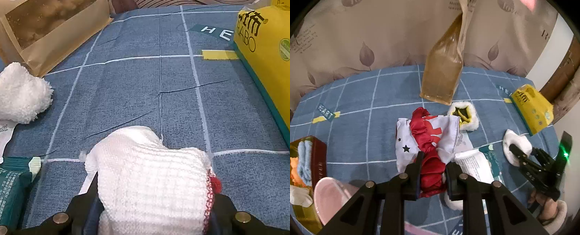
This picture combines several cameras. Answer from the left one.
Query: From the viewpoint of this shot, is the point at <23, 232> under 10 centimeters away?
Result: yes
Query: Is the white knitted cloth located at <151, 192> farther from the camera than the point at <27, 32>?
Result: no
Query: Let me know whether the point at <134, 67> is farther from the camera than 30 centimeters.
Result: no
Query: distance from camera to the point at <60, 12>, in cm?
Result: approx. 23.2 centimeters
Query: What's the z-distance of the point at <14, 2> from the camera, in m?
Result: approx. 0.173 meters
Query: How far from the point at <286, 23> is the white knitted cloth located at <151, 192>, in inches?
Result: approx. 5.6 inches
